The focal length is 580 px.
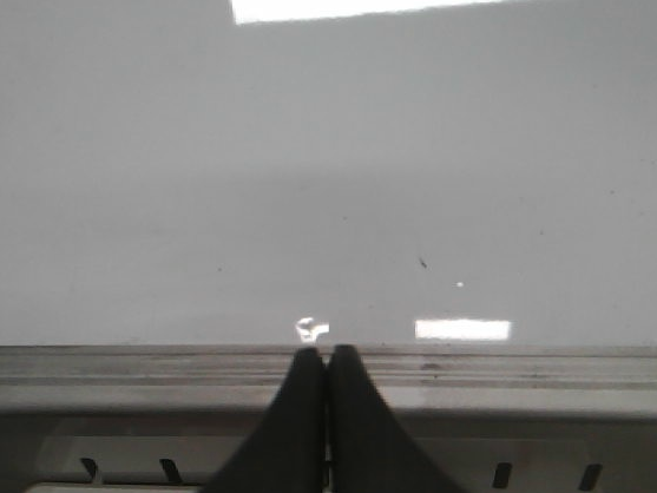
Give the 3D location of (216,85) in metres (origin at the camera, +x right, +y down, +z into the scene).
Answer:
(-0.038, -0.054, 0.193)

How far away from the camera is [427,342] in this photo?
0.18 meters

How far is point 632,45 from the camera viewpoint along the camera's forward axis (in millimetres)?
186

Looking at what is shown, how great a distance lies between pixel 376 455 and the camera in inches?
2.97

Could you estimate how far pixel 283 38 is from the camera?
0.19 m

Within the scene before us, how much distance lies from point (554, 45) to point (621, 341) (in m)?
0.10

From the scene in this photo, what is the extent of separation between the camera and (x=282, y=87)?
7.56 inches

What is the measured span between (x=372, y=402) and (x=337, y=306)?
0.10m

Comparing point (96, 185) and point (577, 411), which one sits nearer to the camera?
point (577, 411)

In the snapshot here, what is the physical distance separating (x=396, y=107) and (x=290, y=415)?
128 mm

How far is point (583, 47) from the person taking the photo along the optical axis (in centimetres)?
18.7

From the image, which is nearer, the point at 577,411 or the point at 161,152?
the point at 577,411

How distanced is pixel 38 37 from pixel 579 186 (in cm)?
18.7

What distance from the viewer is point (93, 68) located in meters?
0.20

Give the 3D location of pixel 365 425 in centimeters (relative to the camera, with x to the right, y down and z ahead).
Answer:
(0.5, 2.5, 8.3)

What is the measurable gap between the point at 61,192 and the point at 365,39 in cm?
11.3

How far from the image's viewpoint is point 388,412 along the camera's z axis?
0.09 metres

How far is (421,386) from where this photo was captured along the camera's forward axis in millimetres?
168

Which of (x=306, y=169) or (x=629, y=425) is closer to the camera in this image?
(x=629, y=425)

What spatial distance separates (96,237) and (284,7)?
3.92 inches

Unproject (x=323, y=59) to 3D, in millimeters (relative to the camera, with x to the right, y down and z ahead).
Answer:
(-2, -63, 192)
